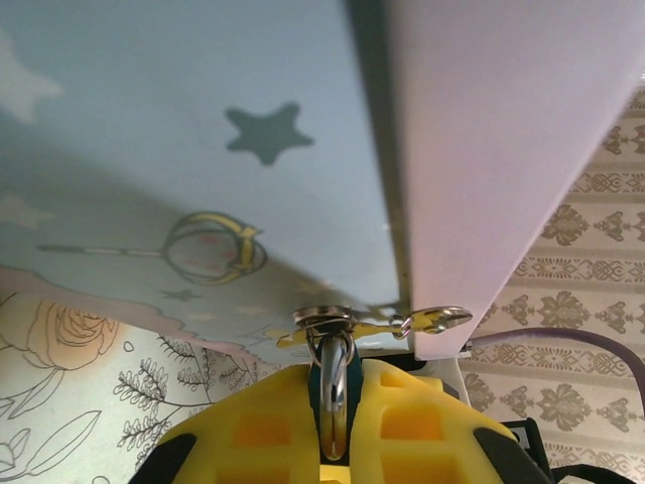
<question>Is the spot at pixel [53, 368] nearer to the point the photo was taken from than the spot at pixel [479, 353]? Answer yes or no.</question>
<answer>Yes.</answer>
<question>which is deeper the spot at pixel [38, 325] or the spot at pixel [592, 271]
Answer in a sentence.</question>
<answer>The spot at pixel [592, 271] is the farther one.</answer>
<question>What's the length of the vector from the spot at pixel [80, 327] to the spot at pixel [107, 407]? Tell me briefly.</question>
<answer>Best guess: 0.027 metres.</answer>
